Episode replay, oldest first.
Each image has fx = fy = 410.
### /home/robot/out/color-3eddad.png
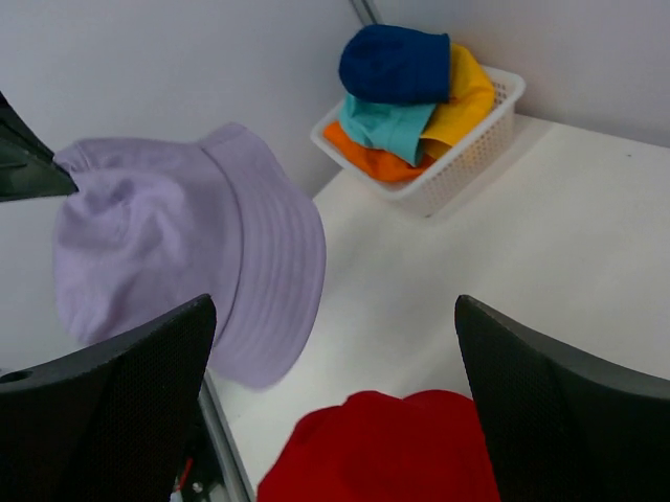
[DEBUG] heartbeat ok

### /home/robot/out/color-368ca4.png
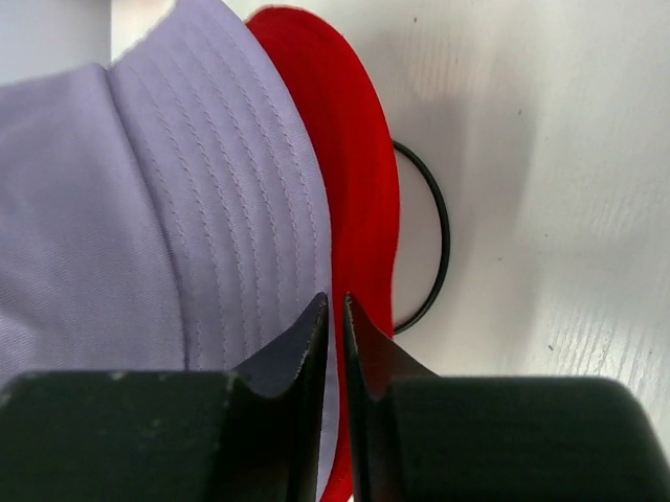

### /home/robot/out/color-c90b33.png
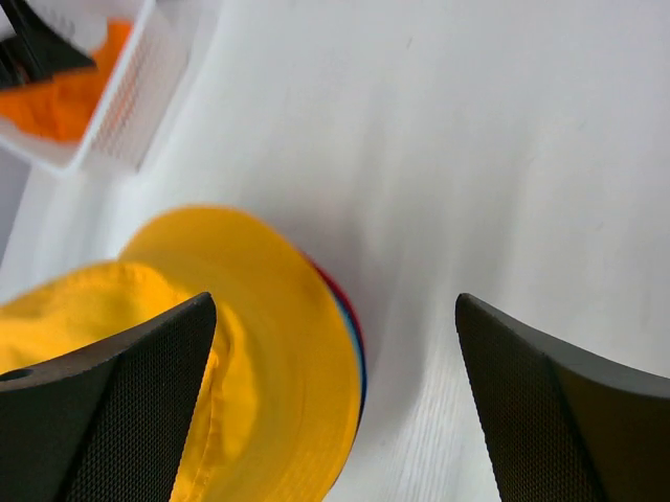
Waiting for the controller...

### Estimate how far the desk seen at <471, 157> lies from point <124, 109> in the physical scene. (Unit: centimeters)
I get 41.5 cm.

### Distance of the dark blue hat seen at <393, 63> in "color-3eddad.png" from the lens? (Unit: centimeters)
Estimated at 61.1 cm.

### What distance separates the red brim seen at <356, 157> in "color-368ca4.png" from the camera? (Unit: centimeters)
Its depth is about 15.9 cm.

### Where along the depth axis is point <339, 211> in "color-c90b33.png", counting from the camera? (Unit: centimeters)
Close to 44.0 cm.

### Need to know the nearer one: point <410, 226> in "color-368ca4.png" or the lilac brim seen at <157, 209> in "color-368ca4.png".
The lilac brim seen at <157, 209> in "color-368ca4.png" is nearer the lens.

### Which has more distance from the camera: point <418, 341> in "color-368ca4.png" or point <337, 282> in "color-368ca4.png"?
Point <418, 341> in "color-368ca4.png" is the farther one.

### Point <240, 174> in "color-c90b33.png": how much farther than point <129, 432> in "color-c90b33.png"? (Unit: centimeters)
Depth difference is 41.7 cm.

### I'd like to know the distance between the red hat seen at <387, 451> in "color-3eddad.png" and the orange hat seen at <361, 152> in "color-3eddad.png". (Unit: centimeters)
approx 56.8 cm

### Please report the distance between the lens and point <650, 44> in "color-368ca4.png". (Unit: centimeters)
It's roughly 17.2 cm from the lens.

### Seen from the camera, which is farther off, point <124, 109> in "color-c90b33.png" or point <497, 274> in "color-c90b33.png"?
It's point <124, 109> in "color-c90b33.png".

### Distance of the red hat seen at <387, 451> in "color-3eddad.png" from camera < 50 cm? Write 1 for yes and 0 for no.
1

